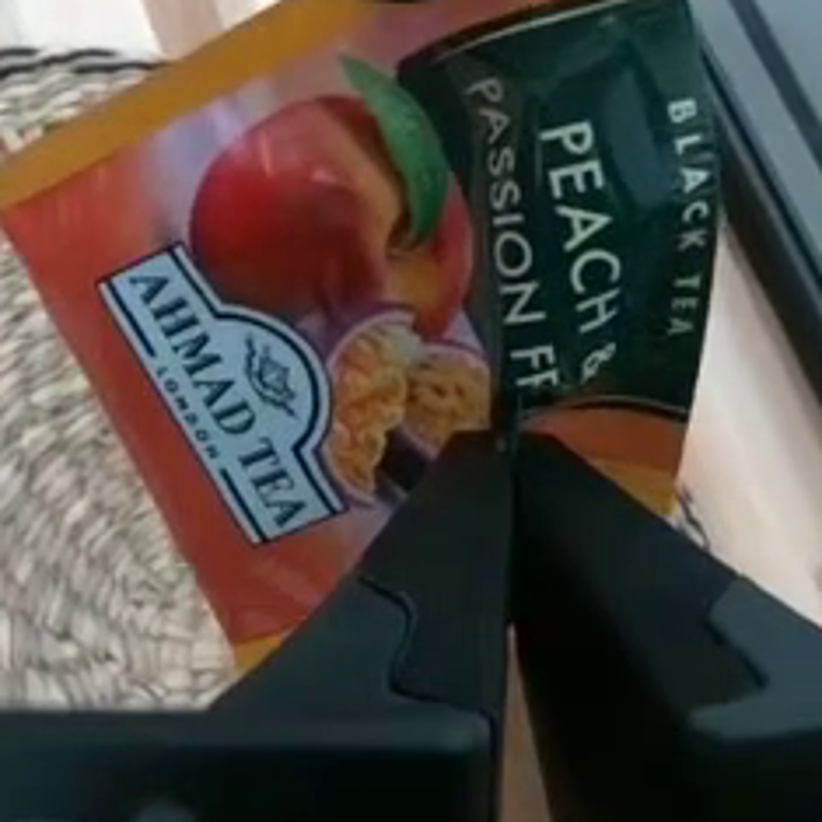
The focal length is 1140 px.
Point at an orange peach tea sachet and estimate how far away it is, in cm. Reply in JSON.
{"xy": [365, 232], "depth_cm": 11.1}
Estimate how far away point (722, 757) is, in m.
0.054
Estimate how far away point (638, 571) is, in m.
0.075
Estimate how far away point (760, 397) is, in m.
0.448
